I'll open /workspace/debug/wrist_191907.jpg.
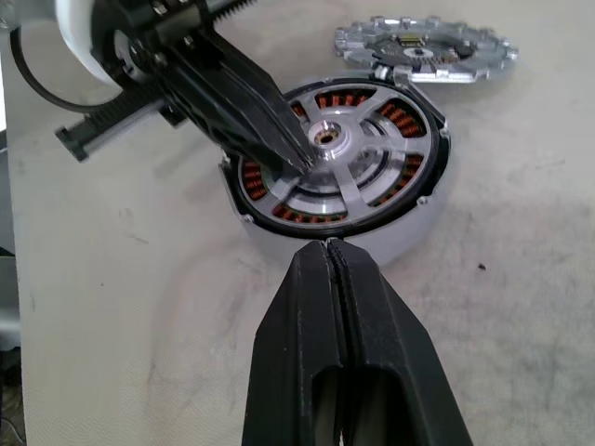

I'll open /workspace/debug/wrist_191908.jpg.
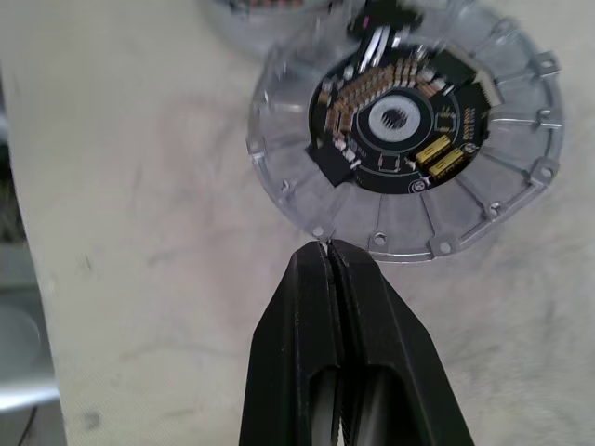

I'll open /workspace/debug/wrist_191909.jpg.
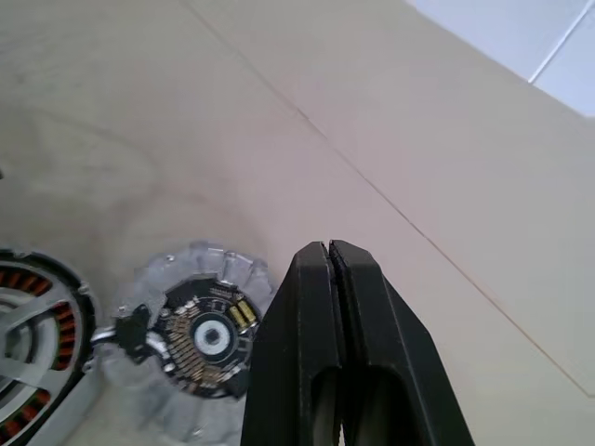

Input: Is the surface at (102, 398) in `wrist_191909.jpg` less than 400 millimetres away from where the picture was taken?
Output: yes
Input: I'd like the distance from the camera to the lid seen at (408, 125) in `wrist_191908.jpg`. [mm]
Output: 127 millimetres
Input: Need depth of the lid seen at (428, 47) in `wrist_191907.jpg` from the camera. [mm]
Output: 210 millimetres
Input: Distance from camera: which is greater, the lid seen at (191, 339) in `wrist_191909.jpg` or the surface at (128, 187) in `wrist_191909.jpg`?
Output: the surface at (128, 187) in `wrist_191909.jpg`
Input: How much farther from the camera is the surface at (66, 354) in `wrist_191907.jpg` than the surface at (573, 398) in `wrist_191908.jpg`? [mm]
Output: 40 millimetres
